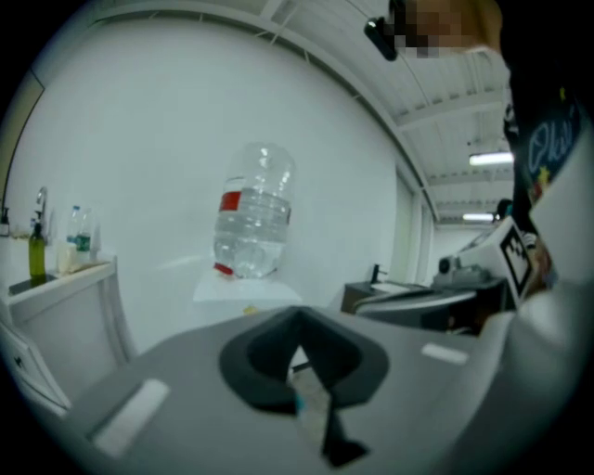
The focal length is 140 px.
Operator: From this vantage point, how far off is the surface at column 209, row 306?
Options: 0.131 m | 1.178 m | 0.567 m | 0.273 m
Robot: 0.273 m
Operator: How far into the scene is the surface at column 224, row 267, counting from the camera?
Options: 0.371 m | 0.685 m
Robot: 0.371 m
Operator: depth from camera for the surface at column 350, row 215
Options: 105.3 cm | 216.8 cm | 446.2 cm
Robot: 105.3 cm
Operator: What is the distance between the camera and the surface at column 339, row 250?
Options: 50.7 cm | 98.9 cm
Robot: 98.9 cm
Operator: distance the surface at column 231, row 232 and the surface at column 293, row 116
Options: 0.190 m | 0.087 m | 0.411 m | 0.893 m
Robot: 0.893 m
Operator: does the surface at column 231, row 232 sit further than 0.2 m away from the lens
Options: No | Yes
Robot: Yes
